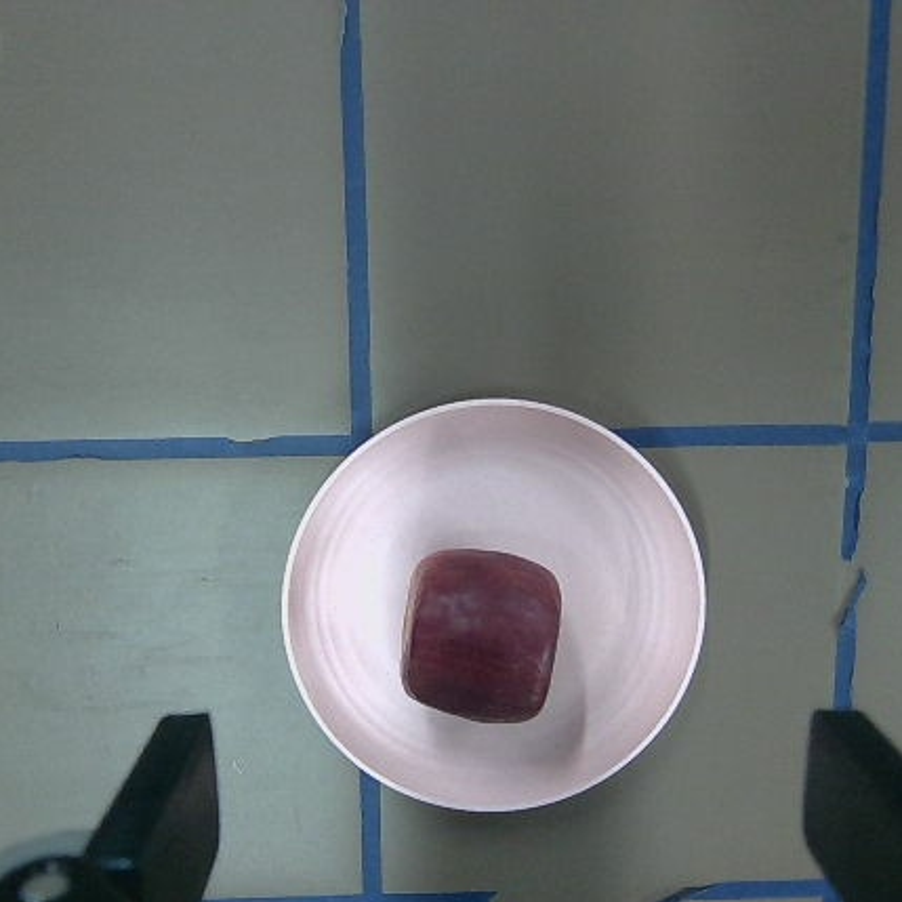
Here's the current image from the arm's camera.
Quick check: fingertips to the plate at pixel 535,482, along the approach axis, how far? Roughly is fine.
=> Looks like 12in.
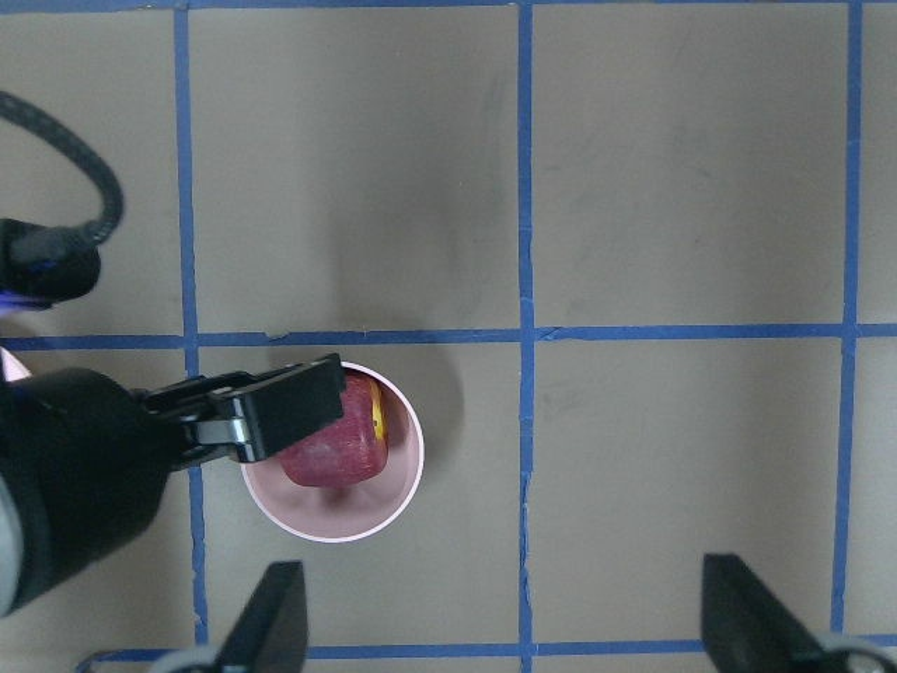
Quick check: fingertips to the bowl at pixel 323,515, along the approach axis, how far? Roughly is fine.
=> Looks like 11in.
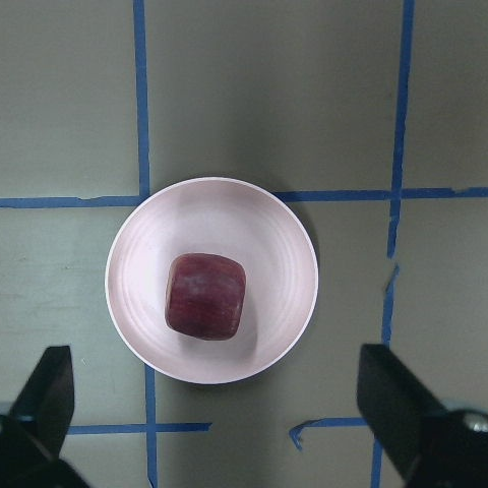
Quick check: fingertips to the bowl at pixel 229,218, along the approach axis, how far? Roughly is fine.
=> Looks like 12in.
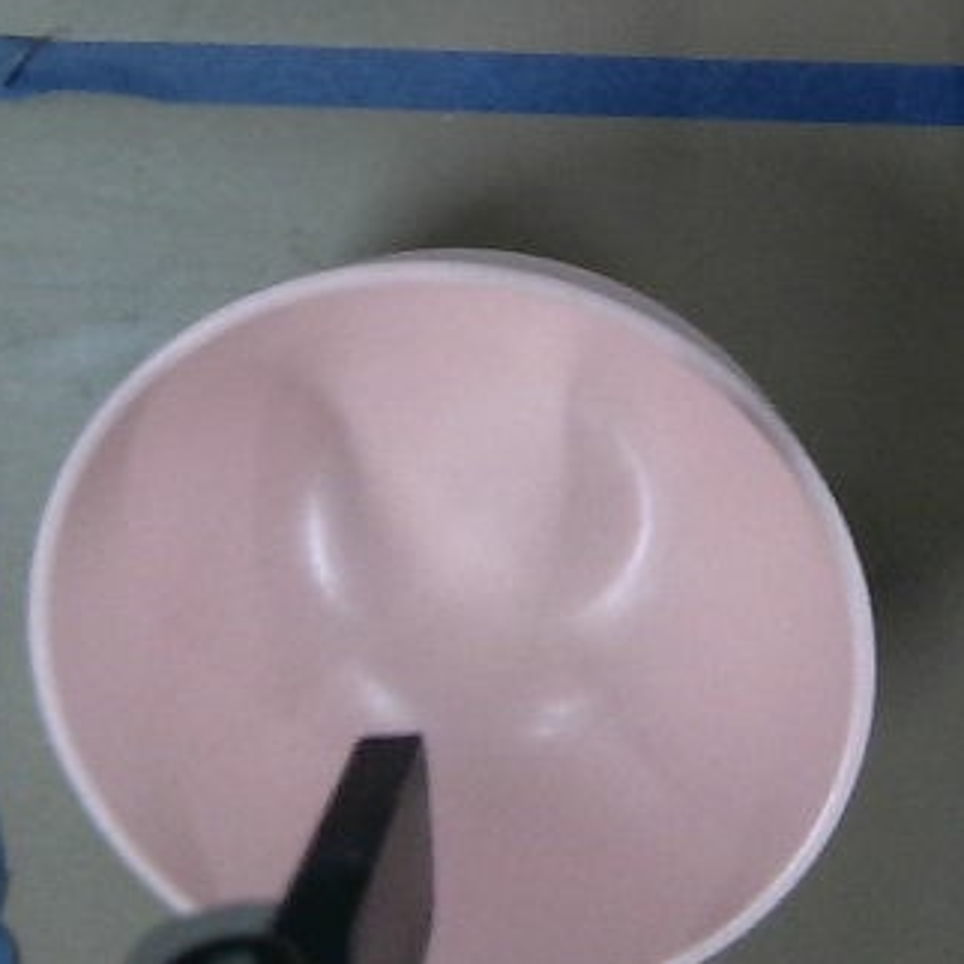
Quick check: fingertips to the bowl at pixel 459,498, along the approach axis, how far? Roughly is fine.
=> Looks like 3in.
